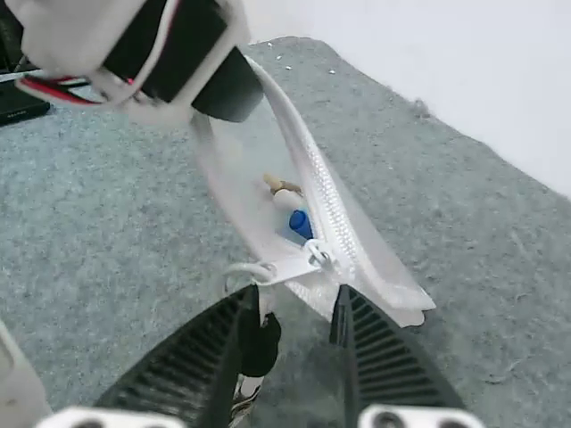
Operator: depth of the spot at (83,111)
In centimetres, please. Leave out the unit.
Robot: 40.0
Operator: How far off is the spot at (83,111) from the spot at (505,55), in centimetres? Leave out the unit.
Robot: 44.8
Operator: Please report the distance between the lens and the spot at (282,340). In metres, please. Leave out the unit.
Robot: 0.256
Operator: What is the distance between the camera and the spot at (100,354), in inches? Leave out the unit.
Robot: 9.5
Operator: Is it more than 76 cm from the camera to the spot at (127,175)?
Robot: No
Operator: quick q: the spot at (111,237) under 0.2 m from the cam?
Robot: No
